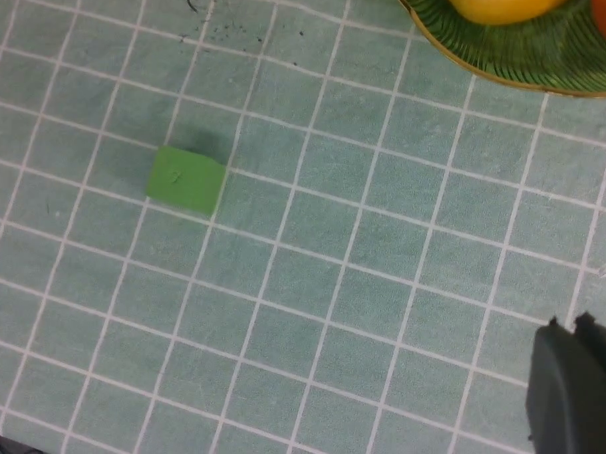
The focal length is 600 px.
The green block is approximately 4.7 cm in width.
